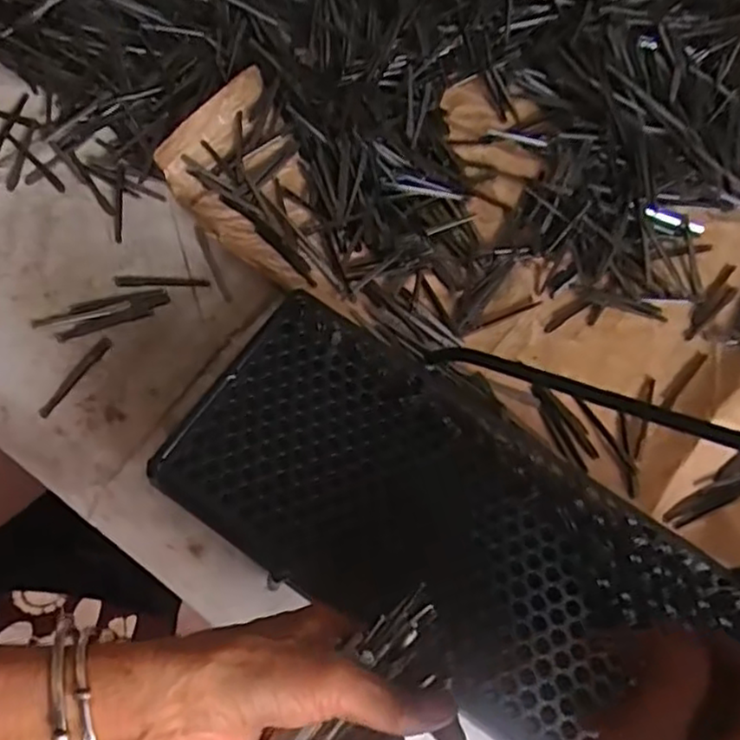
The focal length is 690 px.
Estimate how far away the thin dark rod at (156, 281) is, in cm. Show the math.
Edges: (114, 281), (209, 281)
True span ~ 6.9 cm
Span in the image = 209 - 114 = 95 px
Distance = focal length * true span / span in the image = 690 * 6.9 / 95 = 50.1 cm
